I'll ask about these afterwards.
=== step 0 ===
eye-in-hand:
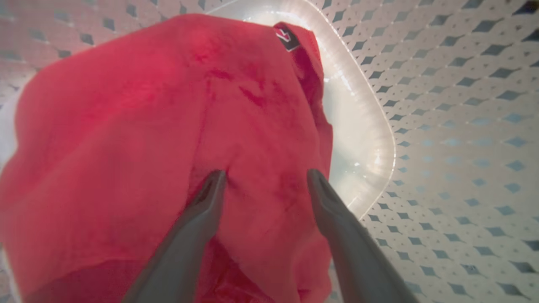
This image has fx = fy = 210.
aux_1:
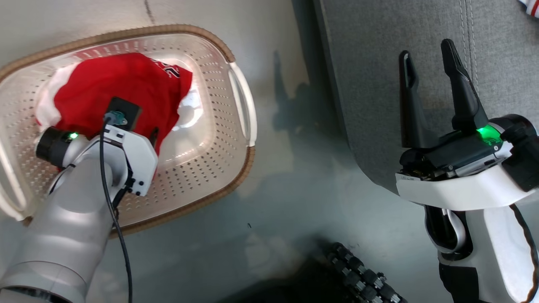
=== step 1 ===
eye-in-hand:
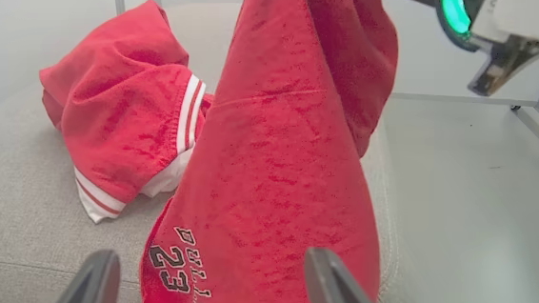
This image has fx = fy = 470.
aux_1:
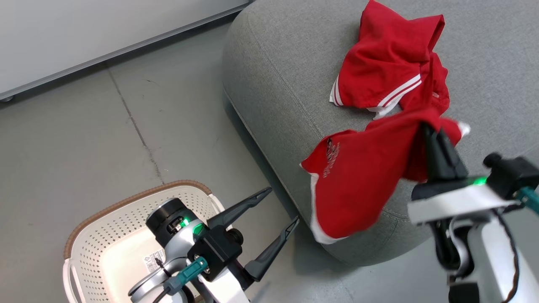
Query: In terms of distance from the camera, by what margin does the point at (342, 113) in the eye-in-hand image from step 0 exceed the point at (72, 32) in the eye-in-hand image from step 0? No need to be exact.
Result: 6 cm
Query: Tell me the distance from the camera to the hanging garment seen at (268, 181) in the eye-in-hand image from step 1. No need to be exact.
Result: 24 cm
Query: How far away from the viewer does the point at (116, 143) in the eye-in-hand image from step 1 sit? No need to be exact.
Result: 36 cm
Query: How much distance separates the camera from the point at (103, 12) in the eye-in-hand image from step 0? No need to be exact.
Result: 11 cm
